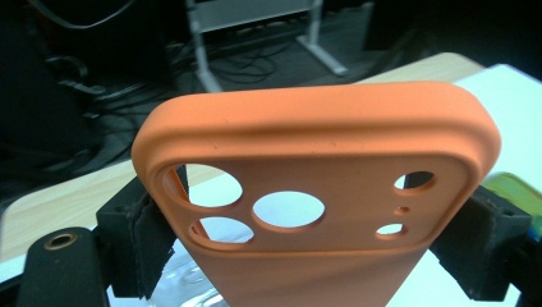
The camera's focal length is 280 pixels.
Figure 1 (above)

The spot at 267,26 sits 2.1 m from the camera.
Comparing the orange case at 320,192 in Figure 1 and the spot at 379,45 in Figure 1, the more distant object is the spot at 379,45 in Figure 1.
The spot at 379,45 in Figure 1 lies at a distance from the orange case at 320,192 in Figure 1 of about 1.7 m.
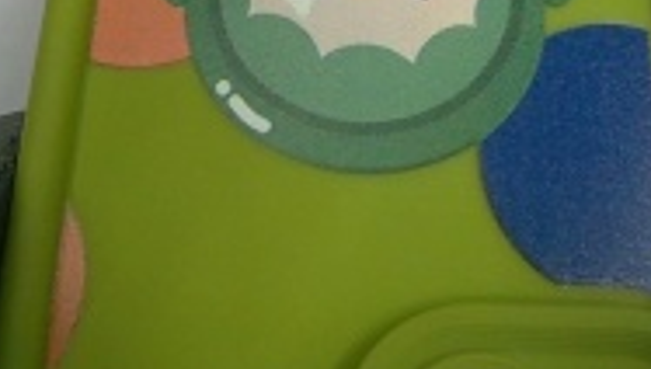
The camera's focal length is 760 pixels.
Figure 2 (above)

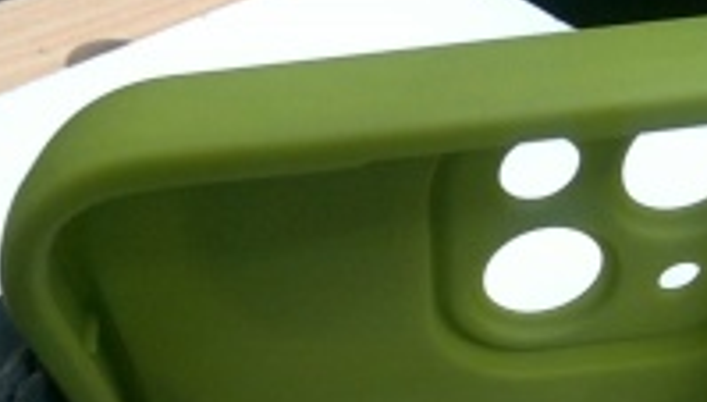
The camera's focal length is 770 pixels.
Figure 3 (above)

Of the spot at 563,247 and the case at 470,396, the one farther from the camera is the spot at 563,247.
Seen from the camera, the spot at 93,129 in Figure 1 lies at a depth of 1.3 m.
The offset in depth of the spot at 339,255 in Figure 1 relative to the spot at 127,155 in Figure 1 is -1.2 m.
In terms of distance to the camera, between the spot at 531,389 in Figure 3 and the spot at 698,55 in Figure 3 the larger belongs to the spot at 531,389 in Figure 3.
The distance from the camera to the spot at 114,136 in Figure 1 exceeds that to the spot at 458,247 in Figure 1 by 1.2 m.
